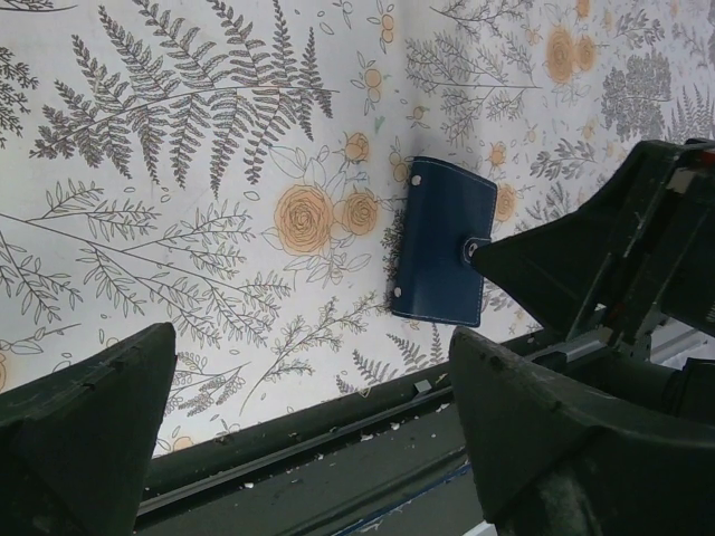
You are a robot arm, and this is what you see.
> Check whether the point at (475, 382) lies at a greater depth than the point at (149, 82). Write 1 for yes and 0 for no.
0
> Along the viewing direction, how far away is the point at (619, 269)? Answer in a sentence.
Looking through the camera, the point at (619, 269) is about 9.4 in away.
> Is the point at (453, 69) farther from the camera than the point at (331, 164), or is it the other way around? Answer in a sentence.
Of the point at (453, 69) and the point at (331, 164), the more remote from the camera is the point at (453, 69).
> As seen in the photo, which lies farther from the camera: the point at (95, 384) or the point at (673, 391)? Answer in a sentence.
Depth comparison of the point at (95, 384) and the point at (673, 391): the farther is the point at (673, 391).
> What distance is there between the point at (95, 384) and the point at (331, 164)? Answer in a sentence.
Going straight from the point at (95, 384) to the point at (331, 164) covers 8.3 in.
